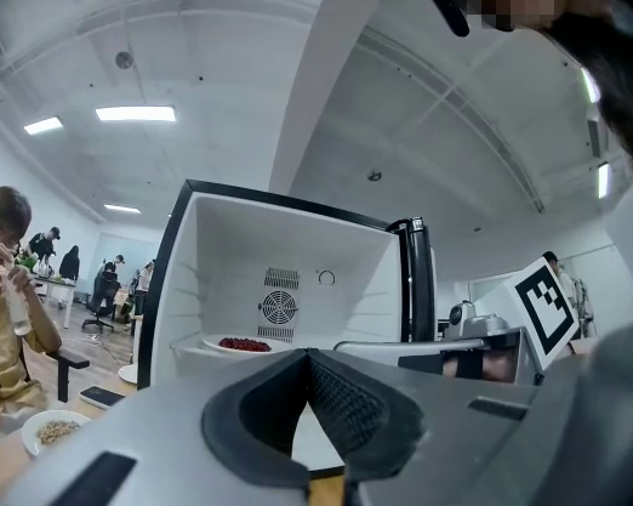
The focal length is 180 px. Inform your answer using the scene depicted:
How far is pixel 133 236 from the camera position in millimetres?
4344

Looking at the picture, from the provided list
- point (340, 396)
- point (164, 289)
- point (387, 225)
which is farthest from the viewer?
point (387, 225)

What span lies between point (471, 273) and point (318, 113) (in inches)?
242.14

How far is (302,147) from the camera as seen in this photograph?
48.99 inches

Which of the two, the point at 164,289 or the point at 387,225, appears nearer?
the point at 164,289

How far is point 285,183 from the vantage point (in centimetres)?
164.6

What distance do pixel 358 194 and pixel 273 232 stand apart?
11.810ft

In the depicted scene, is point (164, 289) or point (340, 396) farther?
point (164, 289)

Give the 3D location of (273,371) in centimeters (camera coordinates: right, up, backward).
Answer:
(-2.0, -5.6, -7.4)

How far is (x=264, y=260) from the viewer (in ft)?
1.48

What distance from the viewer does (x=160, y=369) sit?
6.63 inches

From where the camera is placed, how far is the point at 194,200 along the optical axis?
24.2 cm

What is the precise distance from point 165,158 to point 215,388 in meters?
4.43

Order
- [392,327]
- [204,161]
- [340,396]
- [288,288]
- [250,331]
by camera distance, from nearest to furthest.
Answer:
[340,396] < [392,327] < [250,331] < [288,288] < [204,161]

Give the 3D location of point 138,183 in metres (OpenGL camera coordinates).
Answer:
(-4.352, 1.802, -3.229)

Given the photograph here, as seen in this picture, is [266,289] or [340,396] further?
[266,289]

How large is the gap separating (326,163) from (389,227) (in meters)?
3.01

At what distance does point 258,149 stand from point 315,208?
10.662 ft

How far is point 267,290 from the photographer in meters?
0.43

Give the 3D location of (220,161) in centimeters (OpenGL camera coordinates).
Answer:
(-182.5, 178.5, -306.3)

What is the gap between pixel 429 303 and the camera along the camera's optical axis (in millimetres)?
268

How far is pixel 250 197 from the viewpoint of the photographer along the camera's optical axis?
0.27m

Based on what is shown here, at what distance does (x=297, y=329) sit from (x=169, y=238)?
0.34m
